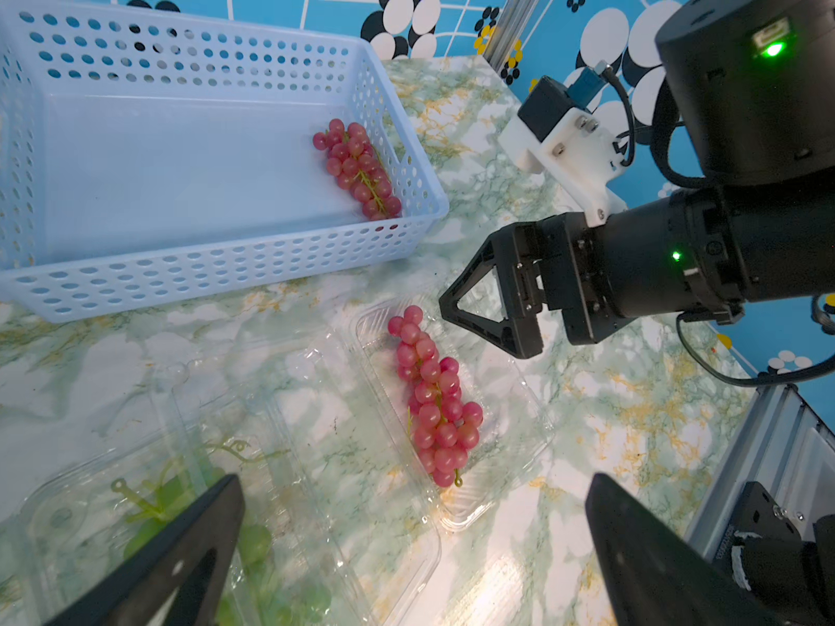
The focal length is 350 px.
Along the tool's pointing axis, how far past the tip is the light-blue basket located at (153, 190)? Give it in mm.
Looks like 278 millimeters.
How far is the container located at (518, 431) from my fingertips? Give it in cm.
Distance is 29.3 centimeters.
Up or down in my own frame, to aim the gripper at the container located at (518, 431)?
Shift down.
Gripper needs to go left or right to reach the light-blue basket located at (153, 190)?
Hmm, left.
